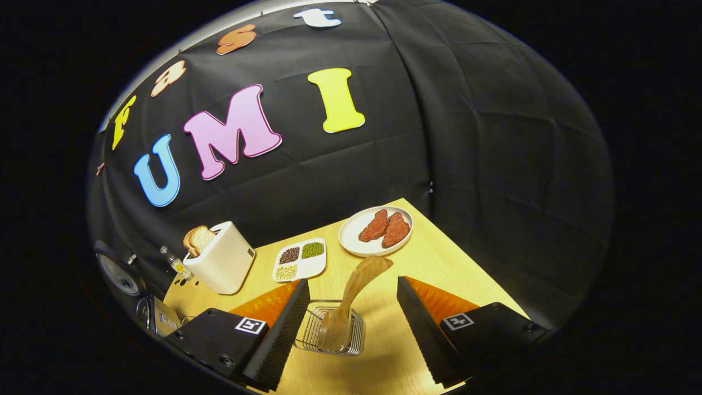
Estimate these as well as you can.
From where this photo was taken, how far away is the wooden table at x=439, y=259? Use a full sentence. Measured from the camera, the wooden table at x=439, y=259 is 32.3 centimetres away.
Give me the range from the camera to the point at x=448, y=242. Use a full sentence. Along the camera's viewing axis, the point at x=448, y=242 is 35.7 centimetres out.
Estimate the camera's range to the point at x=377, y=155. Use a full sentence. In this image, the depth of the point at x=377, y=155 is roughly 71.9 centimetres.
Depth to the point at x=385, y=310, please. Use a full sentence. In camera coordinates, the point at x=385, y=310 has a depth of 25.4 centimetres.
